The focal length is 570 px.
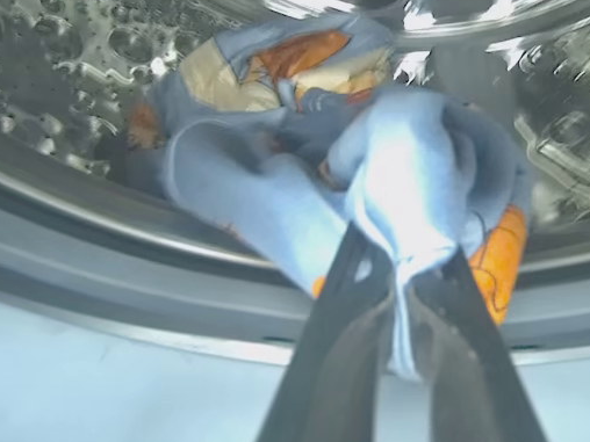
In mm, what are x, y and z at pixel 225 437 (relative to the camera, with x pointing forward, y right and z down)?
(190, -20, 65)

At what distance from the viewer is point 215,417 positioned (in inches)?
7.58

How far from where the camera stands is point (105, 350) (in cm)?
19.9

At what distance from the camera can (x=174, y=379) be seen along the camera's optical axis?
19.7cm

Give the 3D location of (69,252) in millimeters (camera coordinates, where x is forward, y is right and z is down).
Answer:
(204, -71, 9)

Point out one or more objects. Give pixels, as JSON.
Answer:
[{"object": "blue cloth", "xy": [375, 147]}]

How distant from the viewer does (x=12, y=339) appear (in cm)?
19.2

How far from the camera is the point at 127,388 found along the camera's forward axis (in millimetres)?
194

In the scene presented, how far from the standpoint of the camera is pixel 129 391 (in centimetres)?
19.4

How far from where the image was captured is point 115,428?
0.190 meters

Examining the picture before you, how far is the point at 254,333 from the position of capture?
204mm
